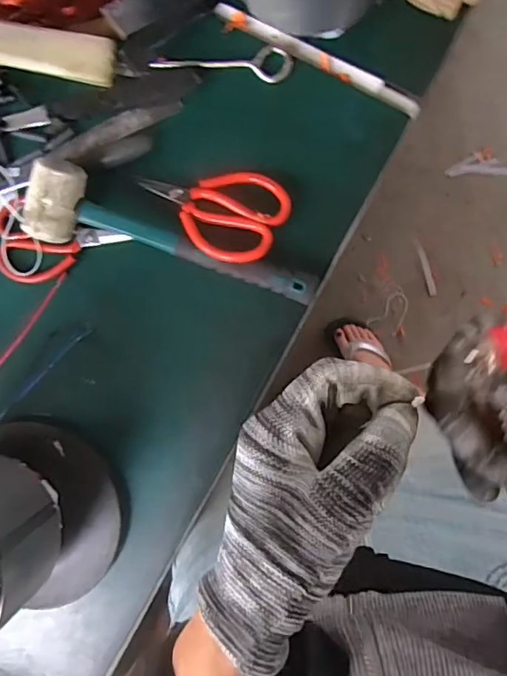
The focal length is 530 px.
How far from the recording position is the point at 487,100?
1138mm

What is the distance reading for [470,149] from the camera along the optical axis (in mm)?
1167

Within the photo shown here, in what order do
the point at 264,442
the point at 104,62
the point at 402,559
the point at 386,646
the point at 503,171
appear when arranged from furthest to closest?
the point at 503,171 > the point at 104,62 > the point at 402,559 > the point at 386,646 > the point at 264,442

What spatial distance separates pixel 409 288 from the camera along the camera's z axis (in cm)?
121.2

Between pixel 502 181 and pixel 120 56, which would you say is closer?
pixel 120 56

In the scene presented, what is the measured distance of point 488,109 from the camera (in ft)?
3.749

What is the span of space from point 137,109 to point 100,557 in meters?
0.457

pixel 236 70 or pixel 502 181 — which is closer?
pixel 236 70

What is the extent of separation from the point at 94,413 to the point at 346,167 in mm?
361

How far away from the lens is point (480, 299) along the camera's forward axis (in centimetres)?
118.6

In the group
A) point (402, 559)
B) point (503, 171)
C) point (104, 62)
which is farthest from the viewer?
point (503, 171)

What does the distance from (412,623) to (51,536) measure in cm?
36.1

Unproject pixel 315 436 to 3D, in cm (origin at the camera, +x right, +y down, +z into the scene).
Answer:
(2.7, 4.2, 22.9)

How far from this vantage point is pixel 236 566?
21.7 centimetres

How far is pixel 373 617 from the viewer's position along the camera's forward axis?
26.9 cm

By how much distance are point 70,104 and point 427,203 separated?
0.870 meters

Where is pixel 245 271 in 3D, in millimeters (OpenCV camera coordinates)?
(-7, -63, 509)

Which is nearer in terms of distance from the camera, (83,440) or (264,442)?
(264,442)

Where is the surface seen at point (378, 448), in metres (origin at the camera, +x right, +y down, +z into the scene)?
(0.051, 0.045, 0.218)

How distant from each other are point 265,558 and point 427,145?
3.751 ft

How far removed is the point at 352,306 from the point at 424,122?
1.404 ft

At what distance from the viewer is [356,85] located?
0.510 meters

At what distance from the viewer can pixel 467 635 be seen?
0.282 meters
